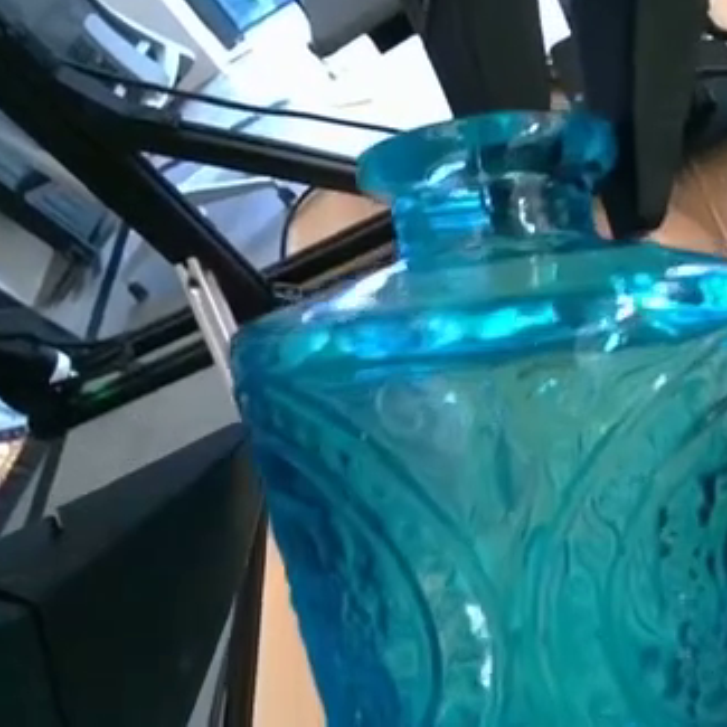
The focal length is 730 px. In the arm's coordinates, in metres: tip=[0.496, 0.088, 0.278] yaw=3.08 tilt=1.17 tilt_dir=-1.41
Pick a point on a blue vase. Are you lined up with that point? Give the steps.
Blue vase: at (517, 406)
Where the gripper would land if lowered vertically: (529, 445)
Offset right in the picture ≈ 0.013 m
Offset up in the picture ≈ -0.022 m (measured parallel to the ground, though from here the point appears above the landing spot)
Picture right, in the arm's axes = (cos(yaw), sin(yaw)) = (cos(3.08), sin(3.08)) = (-0.998, 0.062)
Picture up, in the arm's axes = (-sin(yaw), cos(yaw)) = (-0.062, -0.998)
Move = offset right · picture right + offset up · picture up = 0.013 · (-0.998, 0.062) + (-0.022) · (-0.062, -0.998) = (-0.012, 0.023) m
New position = tip + move = (0.496, 0.088) + (-0.012, 0.023) = (0.484, 0.111) m
Distance to move = √((-0.012)² + 0.023²) = 0.026 m
Lined up (within 0.02 m)? 0.026 ≥ 0.02, so no
